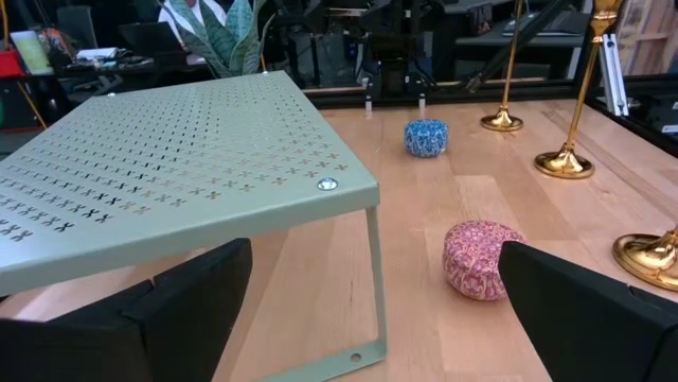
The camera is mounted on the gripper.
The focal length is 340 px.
1. How much left-right adjustment before the fingers are lined up with the round blue patterned dish near 425,131? A rough figure will do.
Right by 11 centimetres
2. How far forward, along the gripper's axis, is the round blue patterned dish near 425,131 from the tips of the jaws? A rough figure will do.
39 centimetres
